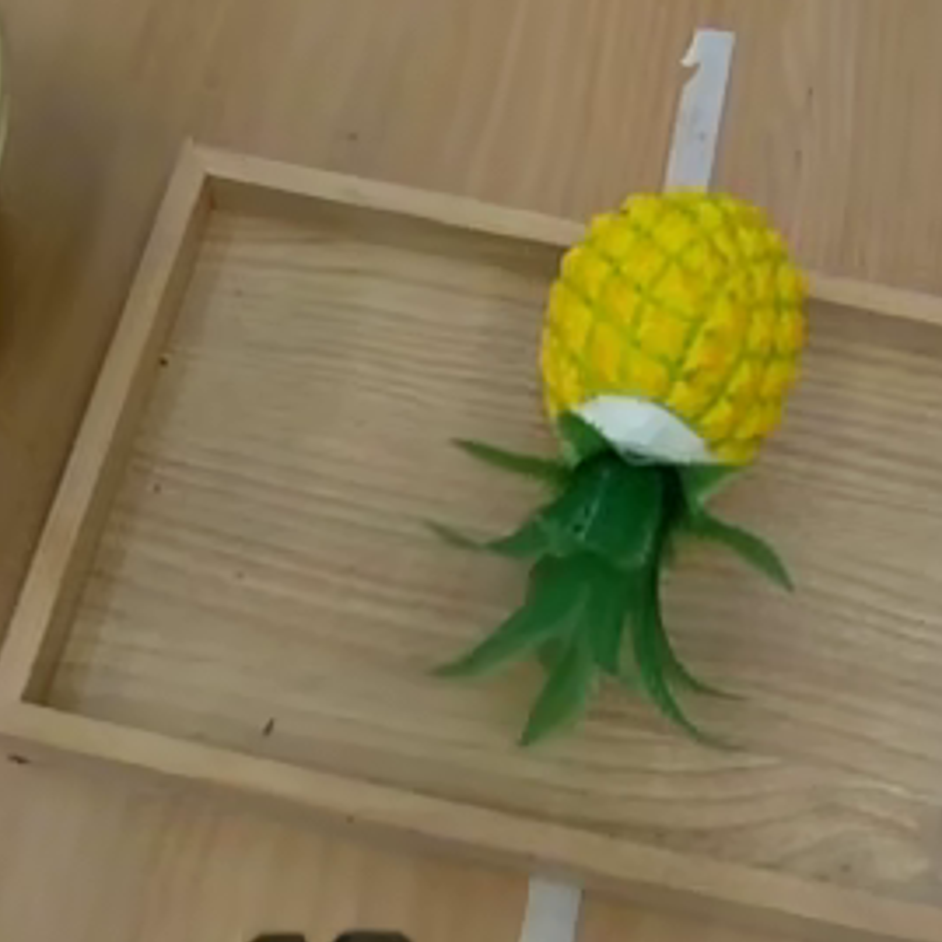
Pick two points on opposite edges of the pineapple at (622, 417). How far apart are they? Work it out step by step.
Real size ≈ 10.8 cm
Edges: (607, 675), (635, 199)
Size in the image = sqrt((635 - 607)^2 + (675 - 199)^2) = 477 px
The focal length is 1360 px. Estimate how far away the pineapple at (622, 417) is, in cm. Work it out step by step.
Distance = focal length * real size / size in the image = 1360 * 10.8 / 477 = 30.8 cm
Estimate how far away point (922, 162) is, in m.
0.382
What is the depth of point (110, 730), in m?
0.299
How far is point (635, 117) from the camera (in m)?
0.385
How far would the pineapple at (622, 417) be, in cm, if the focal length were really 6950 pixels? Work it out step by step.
Distance = focal length * real size / size in the image = 6950 * 10.8 / 477 = 157.4 cm
